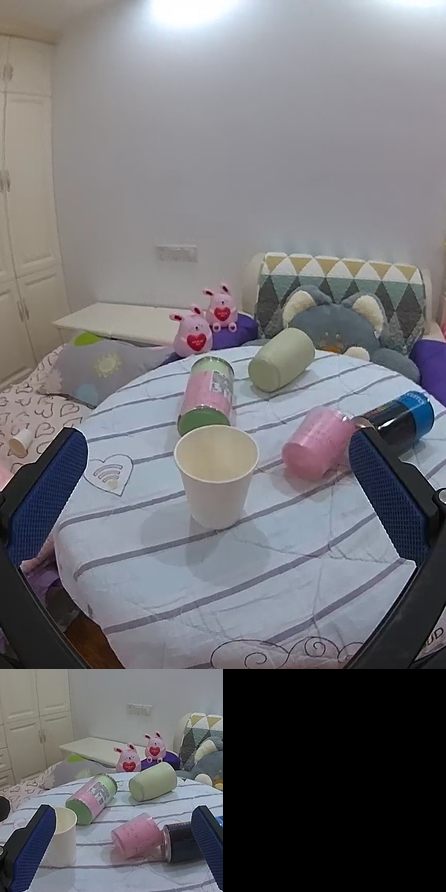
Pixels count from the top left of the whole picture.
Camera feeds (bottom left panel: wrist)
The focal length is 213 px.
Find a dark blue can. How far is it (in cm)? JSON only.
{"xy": [182, 842], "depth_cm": 29.0}
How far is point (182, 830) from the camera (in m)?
0.302
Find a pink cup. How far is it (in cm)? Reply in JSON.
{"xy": [135, 835], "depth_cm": 31.7}
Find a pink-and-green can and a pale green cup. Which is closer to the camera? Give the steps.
Pink-and-green can: at (92, 799), depth ≈ 42.1 cm
Pale green cup: at (153, 782), depth ≈ 49.5 cm
Depths: 42.1 < 49.5
Closer: pink-and-green can
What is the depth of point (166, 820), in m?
0.426
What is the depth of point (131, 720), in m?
1.749
